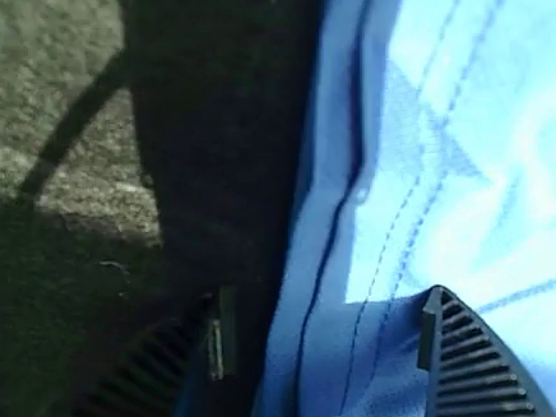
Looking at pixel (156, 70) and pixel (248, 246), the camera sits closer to pixel (156, 70).
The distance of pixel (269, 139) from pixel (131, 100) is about 2.9 cm.
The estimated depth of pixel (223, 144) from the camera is 12.2 cm.
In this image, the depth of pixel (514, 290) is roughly 13.6 cm.
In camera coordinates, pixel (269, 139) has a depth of 12.1 cm.
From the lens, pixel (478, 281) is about 13.4 cm away.
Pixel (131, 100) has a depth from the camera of 11.7 cm.
